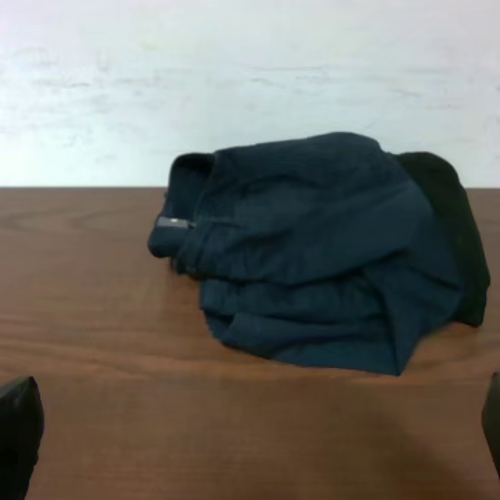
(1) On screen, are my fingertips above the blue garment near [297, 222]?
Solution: No.
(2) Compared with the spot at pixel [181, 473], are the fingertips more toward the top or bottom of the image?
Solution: The fingertips are closer to the top edge than the spot at pixel [181, 473].
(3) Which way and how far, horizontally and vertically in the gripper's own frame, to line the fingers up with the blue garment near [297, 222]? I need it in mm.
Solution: Shift 33 mm right and 77 mm down.
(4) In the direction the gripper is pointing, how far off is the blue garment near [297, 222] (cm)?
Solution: 31 cm or so.
